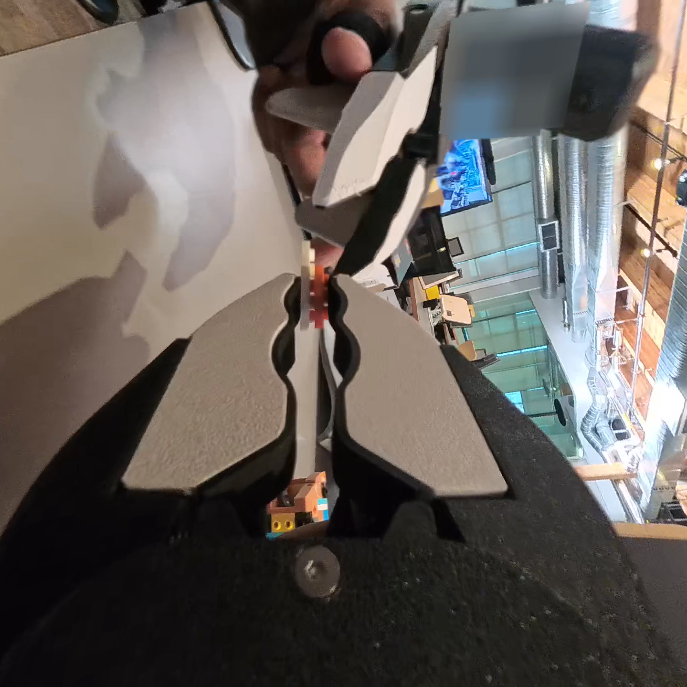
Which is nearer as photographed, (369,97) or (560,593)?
(560,593)

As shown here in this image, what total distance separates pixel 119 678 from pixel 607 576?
2.48 inches

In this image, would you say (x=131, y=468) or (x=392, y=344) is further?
(x=392, y=344)

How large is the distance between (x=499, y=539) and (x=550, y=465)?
0.75 inches

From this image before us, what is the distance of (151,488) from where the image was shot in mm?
64

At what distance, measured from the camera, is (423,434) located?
0.251 feet

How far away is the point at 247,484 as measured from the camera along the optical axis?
0.231 feet

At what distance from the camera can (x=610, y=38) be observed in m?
0.163

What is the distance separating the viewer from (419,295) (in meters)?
2.786

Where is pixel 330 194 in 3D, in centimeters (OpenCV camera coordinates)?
(-0.5, -5.1, 12.4)

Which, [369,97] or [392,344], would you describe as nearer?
[392,344]

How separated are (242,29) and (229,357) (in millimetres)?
442

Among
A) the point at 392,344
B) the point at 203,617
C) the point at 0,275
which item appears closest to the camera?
the point at 203,617

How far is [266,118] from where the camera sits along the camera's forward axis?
0.204m

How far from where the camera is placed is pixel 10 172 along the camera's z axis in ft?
0.438

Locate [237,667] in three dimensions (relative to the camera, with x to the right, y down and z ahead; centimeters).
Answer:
(-1.2, 3.5, 4.6)

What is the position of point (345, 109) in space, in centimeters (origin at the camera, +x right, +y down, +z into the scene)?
(0.0, -8.4, 12.8)

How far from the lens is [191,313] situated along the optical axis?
221 mm

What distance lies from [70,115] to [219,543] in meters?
0.205

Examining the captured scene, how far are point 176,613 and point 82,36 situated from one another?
256mm

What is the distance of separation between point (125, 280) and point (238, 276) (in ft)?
0.347

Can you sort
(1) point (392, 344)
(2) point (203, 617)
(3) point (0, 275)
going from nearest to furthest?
(2) point (203, 617), (1) point (392, 344), (3) point (0, 275)

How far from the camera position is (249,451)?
0.070 m
